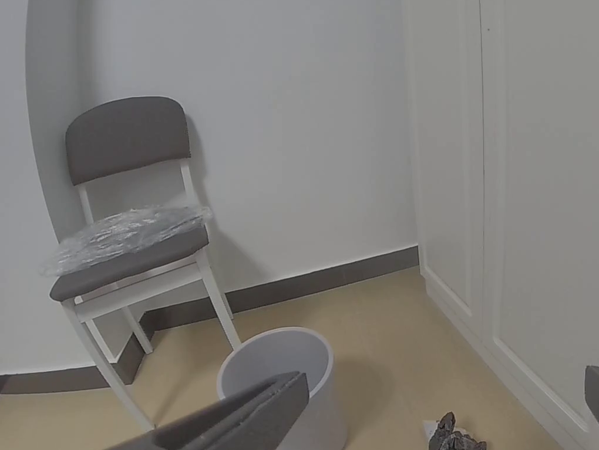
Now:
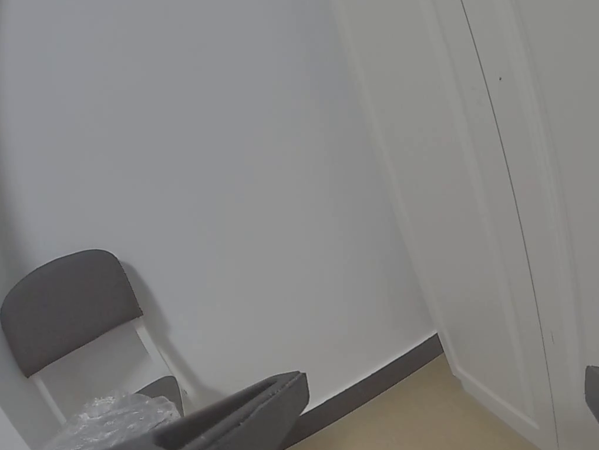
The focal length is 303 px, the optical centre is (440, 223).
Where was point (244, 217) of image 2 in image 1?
[292, 104]
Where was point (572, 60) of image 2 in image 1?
[523, 25]
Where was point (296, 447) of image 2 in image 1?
[277, 306]
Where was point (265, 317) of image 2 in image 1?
[286, 186]
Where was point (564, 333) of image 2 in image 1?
[497, 213]
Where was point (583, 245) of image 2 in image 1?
[513, 142]
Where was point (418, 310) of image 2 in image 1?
[408, 220]
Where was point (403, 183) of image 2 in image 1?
[420, 101]
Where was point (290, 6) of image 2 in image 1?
out of view
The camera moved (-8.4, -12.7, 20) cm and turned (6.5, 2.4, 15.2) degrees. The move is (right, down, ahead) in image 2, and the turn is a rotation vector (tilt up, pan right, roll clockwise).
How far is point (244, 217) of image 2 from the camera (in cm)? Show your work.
Match in image 1: (292, 104)
Lens distortion: too large to triangulate
Estimated depth: about 70.3 cm
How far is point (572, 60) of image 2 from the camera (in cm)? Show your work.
Match in image 1: (523, 25)
Lens distortion: too large to triangulate
Estimated depth: about 23.6 cm
